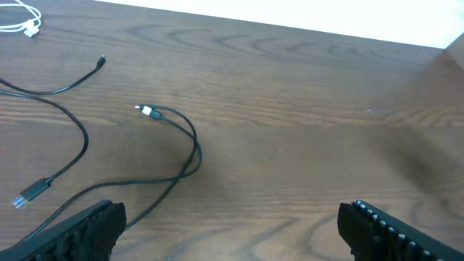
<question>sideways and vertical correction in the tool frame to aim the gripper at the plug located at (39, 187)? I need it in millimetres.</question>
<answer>258 mm left, 132 mm down</answer>
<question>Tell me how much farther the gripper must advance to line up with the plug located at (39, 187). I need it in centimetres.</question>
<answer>around 17.3 cm</answer>
